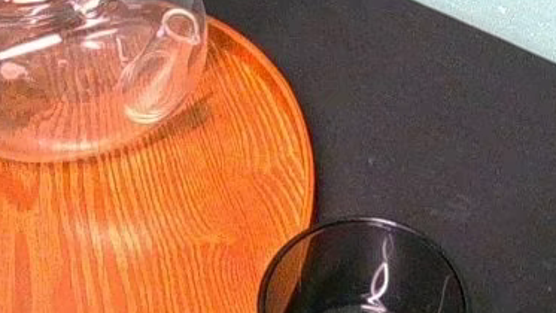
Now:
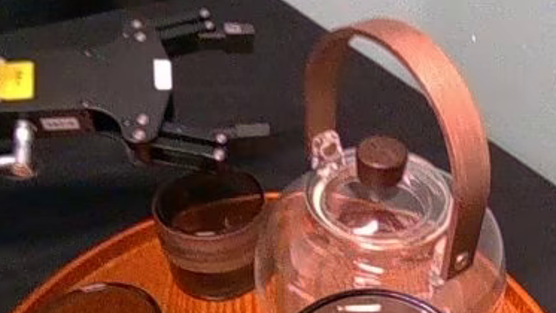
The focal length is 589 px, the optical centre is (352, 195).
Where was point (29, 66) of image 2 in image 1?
out of view
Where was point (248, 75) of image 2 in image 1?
out of view
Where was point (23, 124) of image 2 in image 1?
out of view
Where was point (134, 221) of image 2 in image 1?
out of view
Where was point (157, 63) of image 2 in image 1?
out of view
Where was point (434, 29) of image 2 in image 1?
out of view
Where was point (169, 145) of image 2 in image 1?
out of view
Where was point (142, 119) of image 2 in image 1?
out of view
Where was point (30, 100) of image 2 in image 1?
out of view
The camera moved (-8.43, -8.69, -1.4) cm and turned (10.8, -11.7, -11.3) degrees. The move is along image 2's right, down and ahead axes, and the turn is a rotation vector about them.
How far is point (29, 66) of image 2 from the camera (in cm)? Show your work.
In image 1: out of view, so can't triangulate
Depth ≈ 31.9 cm
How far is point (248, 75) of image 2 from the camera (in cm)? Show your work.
In image 1: out of view, so can't triangulate
Depth ≈ 61.9 cm
